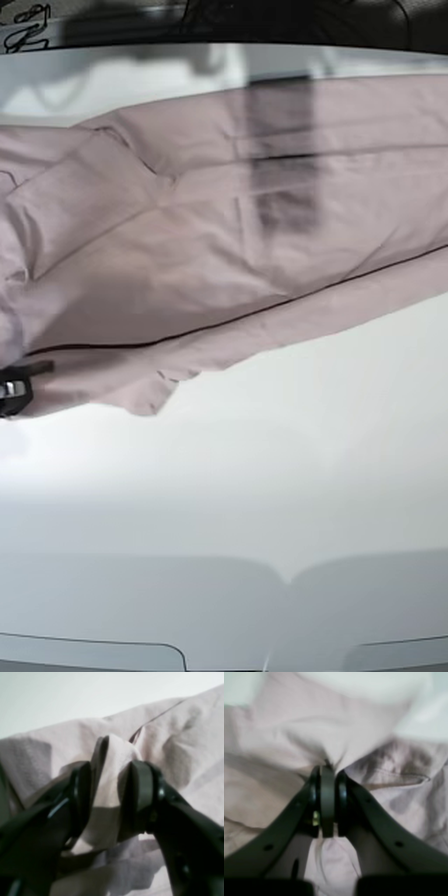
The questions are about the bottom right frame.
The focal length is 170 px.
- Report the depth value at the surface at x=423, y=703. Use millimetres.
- The camera is 173 millimetres from the surface at x=423, y=703.
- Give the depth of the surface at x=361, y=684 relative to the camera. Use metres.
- It's roughly 0.175 metres from the lens.
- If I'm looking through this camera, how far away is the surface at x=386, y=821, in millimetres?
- The surface at x=386, y=821 sits about 70 millimetres away.
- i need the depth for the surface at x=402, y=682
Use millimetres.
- It's about 169 millimetres away.
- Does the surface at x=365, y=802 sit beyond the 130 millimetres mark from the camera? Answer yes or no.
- No
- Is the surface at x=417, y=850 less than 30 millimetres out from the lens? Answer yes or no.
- No
